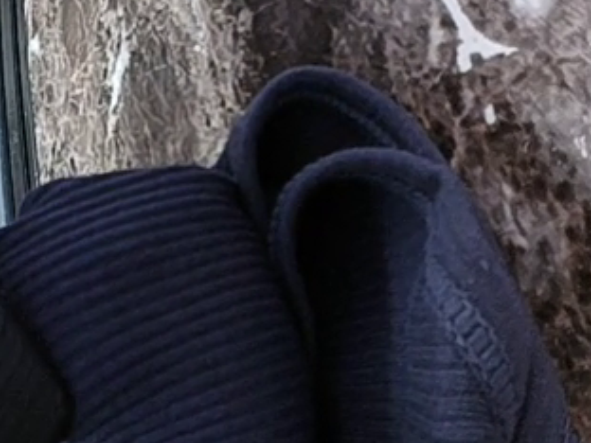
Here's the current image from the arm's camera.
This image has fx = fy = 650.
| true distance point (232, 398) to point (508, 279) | 3.3 cm. |
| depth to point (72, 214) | 7.8 cm. |
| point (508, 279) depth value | 6.5 cm. |
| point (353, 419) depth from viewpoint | 7.4 cm. |
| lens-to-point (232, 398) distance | 7.2 cm. |
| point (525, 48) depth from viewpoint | 7.0 cm. |
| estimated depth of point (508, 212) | 7.3 cm. |
